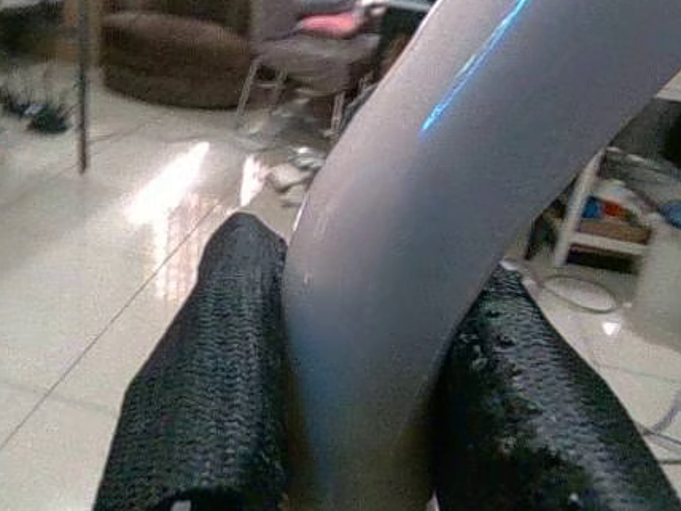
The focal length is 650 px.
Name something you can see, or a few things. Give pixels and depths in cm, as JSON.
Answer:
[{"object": "dustpan handle", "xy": [479, 140], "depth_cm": 6.8}]

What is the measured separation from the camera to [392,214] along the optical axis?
2.74 inches

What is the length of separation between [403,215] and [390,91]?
1.5 cm

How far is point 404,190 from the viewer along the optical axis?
69 millimetres

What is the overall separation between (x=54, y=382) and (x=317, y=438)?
3.761ft

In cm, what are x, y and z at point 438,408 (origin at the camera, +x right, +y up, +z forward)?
(1.1, -1.7, 7.6)

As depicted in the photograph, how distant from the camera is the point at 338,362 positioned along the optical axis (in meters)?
0.075

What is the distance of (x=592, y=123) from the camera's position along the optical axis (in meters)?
0.068

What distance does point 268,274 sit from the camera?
0.078 meters

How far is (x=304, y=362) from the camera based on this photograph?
76 mm

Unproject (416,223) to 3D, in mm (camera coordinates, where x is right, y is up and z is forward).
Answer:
(8, 3, 69)

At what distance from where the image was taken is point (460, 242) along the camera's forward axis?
2.76 inches

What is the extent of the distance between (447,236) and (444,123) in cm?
1.2

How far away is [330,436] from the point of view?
0.257 feet
